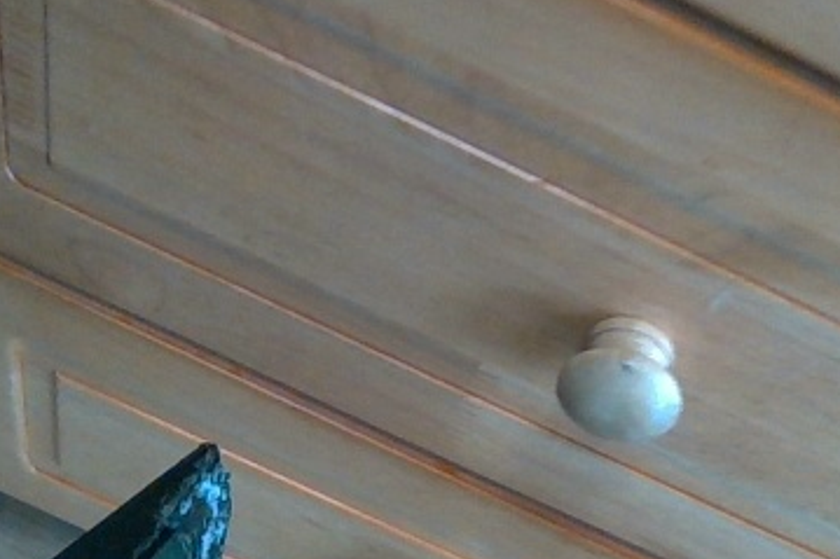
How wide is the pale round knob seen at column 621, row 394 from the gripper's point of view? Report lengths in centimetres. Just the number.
2.2
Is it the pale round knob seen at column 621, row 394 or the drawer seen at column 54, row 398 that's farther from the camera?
drawer
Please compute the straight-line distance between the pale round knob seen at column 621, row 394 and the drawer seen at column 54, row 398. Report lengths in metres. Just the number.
0.192
